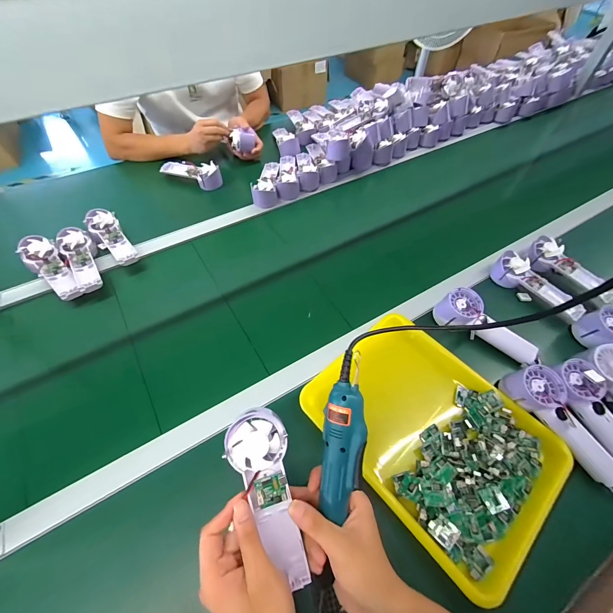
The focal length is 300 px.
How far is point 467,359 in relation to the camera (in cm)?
58.3

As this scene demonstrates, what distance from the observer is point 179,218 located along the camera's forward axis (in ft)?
3.32

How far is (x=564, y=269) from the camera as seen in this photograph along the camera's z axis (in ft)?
2.00

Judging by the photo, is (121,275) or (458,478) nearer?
(458,478)

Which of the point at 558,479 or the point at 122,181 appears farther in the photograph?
the point at 122,181

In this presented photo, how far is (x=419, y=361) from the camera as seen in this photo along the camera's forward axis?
524 millimetres

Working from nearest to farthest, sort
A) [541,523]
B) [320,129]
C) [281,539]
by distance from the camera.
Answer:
[281,539], [541,523], [320,129]

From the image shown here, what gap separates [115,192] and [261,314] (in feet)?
2.33

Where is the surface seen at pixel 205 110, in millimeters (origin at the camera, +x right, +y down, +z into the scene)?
(-330, -638, 968)

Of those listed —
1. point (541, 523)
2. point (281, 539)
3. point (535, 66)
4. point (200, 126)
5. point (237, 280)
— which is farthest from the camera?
point (535, 66)

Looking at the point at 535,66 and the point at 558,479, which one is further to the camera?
the point at 535,66

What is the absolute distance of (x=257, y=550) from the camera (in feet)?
0.91

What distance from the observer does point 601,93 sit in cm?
112.5

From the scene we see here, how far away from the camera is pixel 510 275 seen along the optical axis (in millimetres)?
594

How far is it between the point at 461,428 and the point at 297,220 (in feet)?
2.03

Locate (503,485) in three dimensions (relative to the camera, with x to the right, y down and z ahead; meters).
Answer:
(0.273, 0.248, 0.412)

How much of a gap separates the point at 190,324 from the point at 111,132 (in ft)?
2.21

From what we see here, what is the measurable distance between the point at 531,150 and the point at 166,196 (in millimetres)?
1248

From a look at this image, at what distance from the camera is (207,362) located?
0.53 m

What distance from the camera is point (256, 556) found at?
0.27m

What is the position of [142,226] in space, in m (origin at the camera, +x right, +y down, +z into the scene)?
(-0.547, -0.266, 0.988)

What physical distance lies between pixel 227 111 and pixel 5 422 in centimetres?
107.3

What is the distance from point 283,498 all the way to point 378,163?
2.806 feet
